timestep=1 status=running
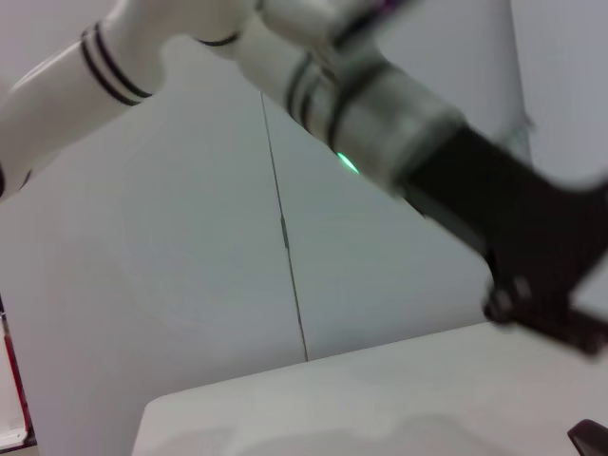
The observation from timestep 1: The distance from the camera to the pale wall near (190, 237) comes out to 784 millimeters.
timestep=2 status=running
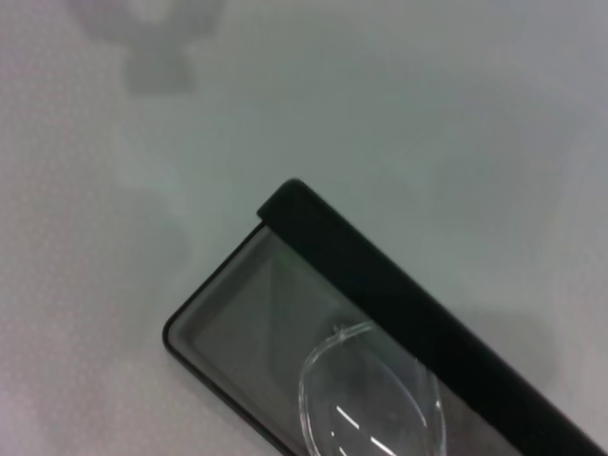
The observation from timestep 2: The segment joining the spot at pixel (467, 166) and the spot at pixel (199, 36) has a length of 140 millimeters.
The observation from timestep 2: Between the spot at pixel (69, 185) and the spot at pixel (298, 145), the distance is 96 millimeters.
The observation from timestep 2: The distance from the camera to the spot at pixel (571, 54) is 321 millimeters.
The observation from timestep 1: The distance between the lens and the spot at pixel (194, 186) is 777 millimeters.
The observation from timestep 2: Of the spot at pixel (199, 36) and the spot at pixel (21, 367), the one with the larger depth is the spot at pixel (199, 36).
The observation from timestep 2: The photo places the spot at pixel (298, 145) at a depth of 257 millimeters.
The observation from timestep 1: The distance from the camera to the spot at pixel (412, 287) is 836 millimeters.
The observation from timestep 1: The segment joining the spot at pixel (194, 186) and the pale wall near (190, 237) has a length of 69 millimeters.
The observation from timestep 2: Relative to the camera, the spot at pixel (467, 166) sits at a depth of 280 millimeters.
